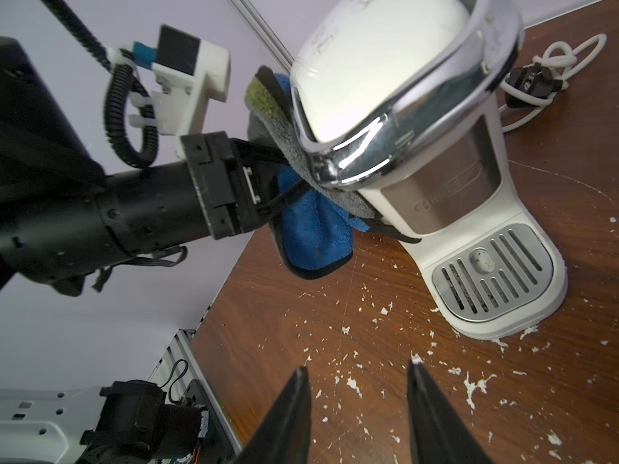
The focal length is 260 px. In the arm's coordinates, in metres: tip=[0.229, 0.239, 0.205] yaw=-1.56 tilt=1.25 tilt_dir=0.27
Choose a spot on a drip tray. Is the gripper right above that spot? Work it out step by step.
Drip tray: at (493, 277)
Spot straight below the gripper: (491, 431)
Offset right in the image ≈ 0.043 m
Offset up in the image ≈ 0.109 m
Image right, in the arm's axes = (cos(yaw), sin(yaw)) = (cos(-1.56), sin(-1.56)) = (0.011, -1.000)
Image up, in the arm's axes = (-sin(yaw), cos(yaw)) = (1.000, 0.011)
Move = offset right × image right + offset up × image up = 0.043 × (0.011, -1.000) + 0.109 × (1.000, 0.011) = (0.109, -0.042) m
Goal = tip + move = (0.229, 0.239) + (0.109, -0.042) = (0.338, 0.197) m
Distance to move = √(0.109² + (-0.042)²) = 0.117 m
Lined up (within 0.02 m)? 0.117 ≥ 0.02, so no
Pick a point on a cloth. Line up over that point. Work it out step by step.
Cloth: at (315, 237)
Spot straight below the gripper: (491, 431)
Offset right in the image ≈ -0.072 m
Offset up in the image ≈ 0.128 m
Image right, in the arm's axes = (cos(yaw), sin(yaw)) = (cos(-1.56), sin(-1.56)) = (0.011, -1.000)
Image up, in the arm's axes = (-sin(yaw), cos(yaw)) = (1.000, 0.011)
Move = offset right × image right + offset up × image up = -0.072 × (0.011, -1.000) + 0.128 × (1.000, 0.011) = (0.127, 0.073) m
Goal = tip + move = (0.229, 0.239) + (0.127, 0.073) = (0.356, 0.312) m
Distance to move = √(0.127² + 0.073²) = 0.146 m
Already lined up (within 0.02 m)? 0.146 ≥ 0.02, so no
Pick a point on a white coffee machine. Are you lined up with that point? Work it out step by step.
White coffee machine: at (380, 60)
Spot straight below the gripper: (491, 431)
Offset right in the image ≈ 0.047 m, after correcting for the viewing angle (in raw pixels, the point is left of the landing spot)
Offset up in the image ≈ 0.114 m
Image right, in the arm's axes = (cos(yaw), sin(yaw)) = (cos(-1.56), sin(-1.56)) = (0.011, -1.000)
Image up, in the arm's axes = (-sin(yaw), cos(yaw)) = (1.000, 0.011)
Move = offset right × image right + offset up × image up = 0.047 × (0.011, -1.000) + 0.114 × (1.000, 0.011) = (0.115, -0.046) m
Goal = tip + move = (0.229, 0.239) + (0.115, -0.046) = (0.344, 0.193) m
Distance to move = √(0.115² + (-0.046)²) = 0.124 m
Lined up (within 0.02 m)? 0.124 ≥ 0.02, so no
